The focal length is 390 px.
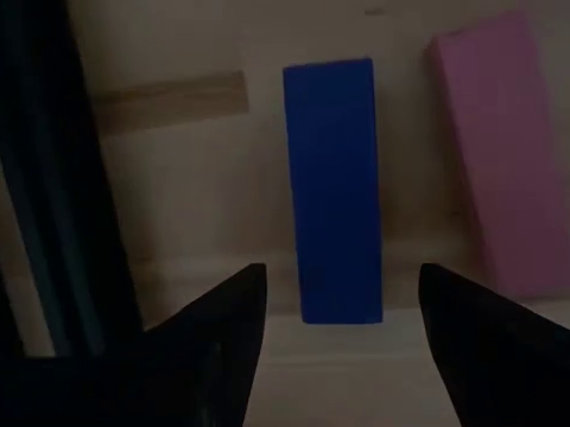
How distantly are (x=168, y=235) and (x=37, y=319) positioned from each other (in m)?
0.066

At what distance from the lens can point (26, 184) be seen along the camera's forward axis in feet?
0.448

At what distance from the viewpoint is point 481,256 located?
114 mm

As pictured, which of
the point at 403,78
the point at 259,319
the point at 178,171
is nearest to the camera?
the point at 259,319

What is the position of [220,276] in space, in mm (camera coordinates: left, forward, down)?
(24, 144, 24)

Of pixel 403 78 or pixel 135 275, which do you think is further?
pixel 135 275

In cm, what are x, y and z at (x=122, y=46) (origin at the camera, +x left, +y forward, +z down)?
(5.6, 13.6, -5.7)

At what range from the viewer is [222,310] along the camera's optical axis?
0.075 meters

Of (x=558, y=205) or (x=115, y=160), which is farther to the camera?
(x=115, y=160)

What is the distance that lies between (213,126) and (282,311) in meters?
0.071

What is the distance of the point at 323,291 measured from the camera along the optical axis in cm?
11.8

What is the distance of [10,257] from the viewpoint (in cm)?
15.5

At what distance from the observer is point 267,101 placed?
0.129 metres

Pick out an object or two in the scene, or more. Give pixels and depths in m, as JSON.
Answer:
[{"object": "black frame rail", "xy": [24, 178], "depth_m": 0.136}, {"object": "blue block", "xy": [333, 189], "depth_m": 0.112}, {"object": "pink block", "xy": [502, 154], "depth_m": 0.104}]

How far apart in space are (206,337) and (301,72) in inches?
3.00

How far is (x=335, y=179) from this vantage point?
11.1 centimetres

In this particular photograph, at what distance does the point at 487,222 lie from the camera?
0.352 feet

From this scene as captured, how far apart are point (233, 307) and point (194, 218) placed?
0.071m
